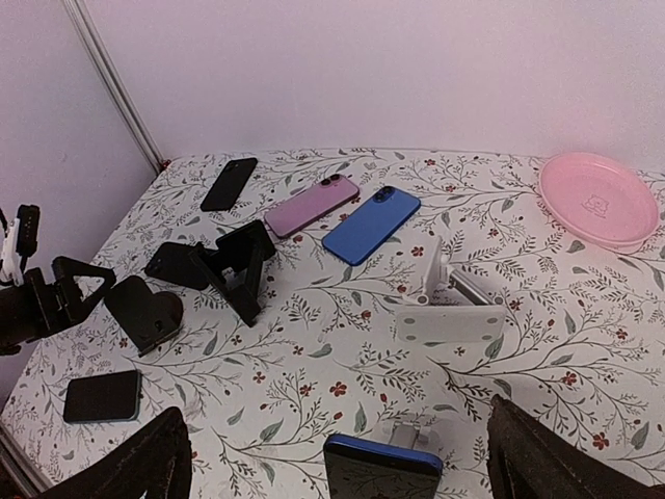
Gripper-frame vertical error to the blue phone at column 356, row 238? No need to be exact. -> You'd move 10 cm down.
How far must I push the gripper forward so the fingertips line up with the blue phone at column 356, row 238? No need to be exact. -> The blue phone at column 356, row 238: 37 cm.
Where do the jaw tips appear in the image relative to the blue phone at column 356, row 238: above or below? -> In the image, the jaw tips are below the blue phone at column 356, row 238.
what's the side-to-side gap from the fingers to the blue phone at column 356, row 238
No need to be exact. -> 3 cm to the right.
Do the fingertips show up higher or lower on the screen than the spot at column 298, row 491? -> The fingertips are higher in the frame.
